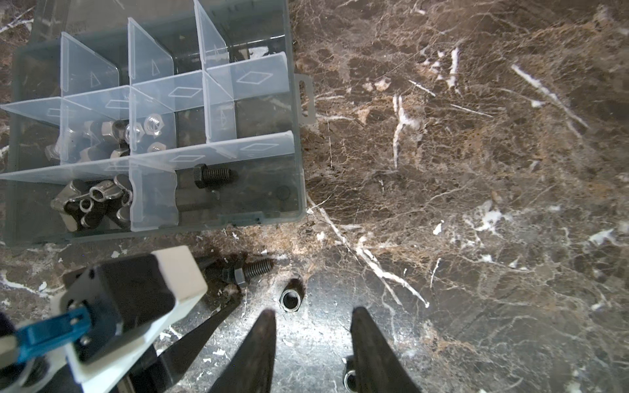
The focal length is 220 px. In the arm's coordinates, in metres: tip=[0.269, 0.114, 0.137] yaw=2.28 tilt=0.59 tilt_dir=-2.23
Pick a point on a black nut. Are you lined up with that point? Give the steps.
Black nut: pixel (290, 298)
Going straight down, the gripper lands at: (331, 265)
Offset right in the image ≈ -0.041 m
Offset up in the image ≈ -0.031 m
Image right, in the arm's axes = (cos(yaw), sin(yaw)) = (cos(2.28), sin(2.28)) = (-0.651, 0.759)
Image up, in the arm's axes = (-sin(yaw), cos(yaw)) = (-0.759, -0.651)
Move = offset right × image right + offset up × image up = -0.041 × (-0.651, 0.759) + (-0.031) × (-0.759, -0.651) = (0.050, -0.011) m
Goal = tip + move = (0.269, 0.114) + (0.050, -0.011) = (0.319, 0.103) m
Length of the move = √(0.050² + (-0.011)²) = 0.051 m
Lined up (within 0.02 m)? 0.051 ≥ 0.02, so no
